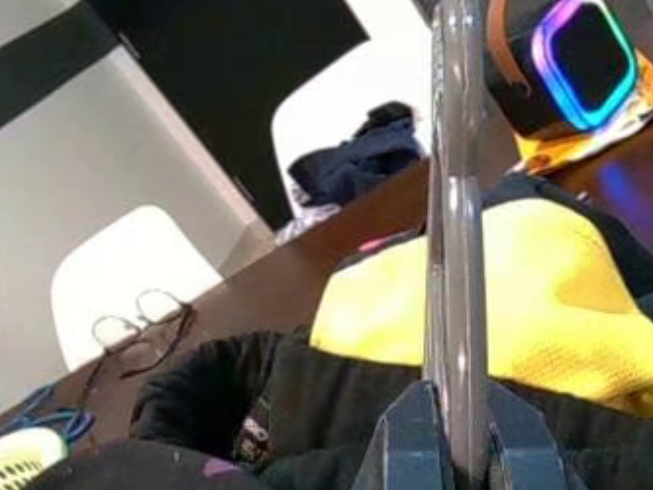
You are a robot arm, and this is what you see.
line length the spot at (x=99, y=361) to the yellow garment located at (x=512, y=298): 78 cm
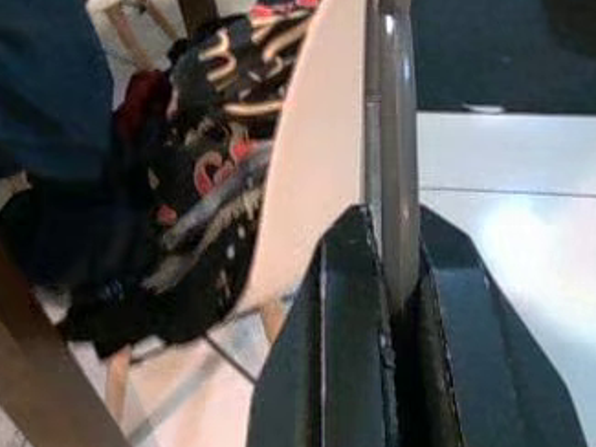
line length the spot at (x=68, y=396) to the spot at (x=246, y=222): 18 cm
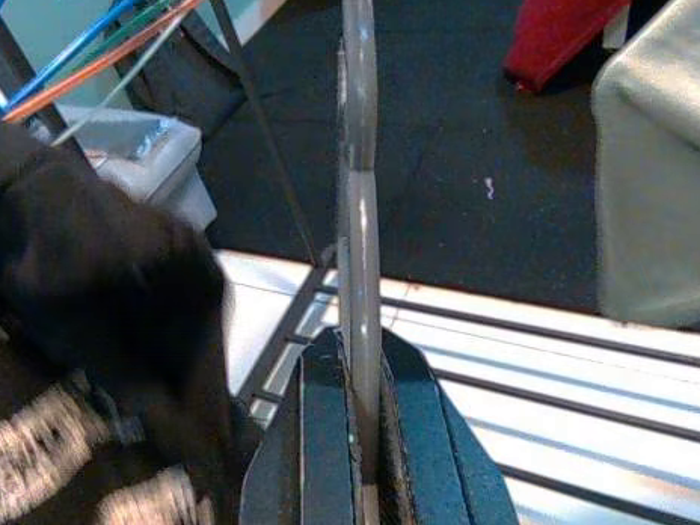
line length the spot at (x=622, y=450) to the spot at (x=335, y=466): 87 cm
